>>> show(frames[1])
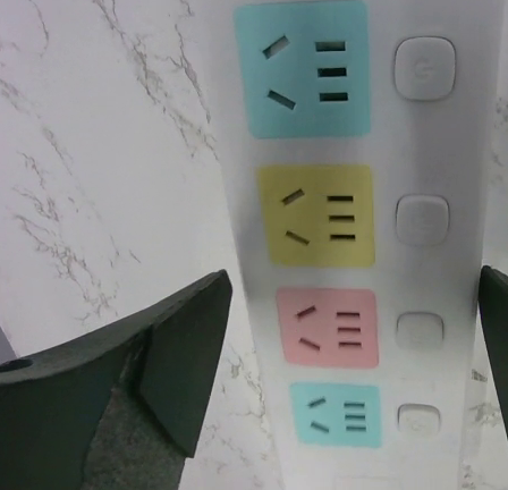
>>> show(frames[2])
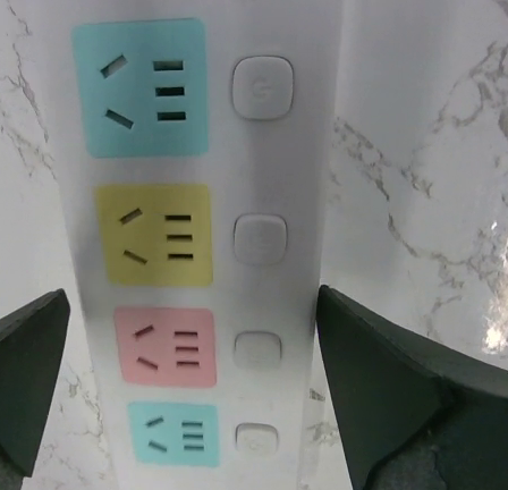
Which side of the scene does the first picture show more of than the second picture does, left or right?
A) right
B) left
B
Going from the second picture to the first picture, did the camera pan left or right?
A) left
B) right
A
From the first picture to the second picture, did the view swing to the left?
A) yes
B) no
B
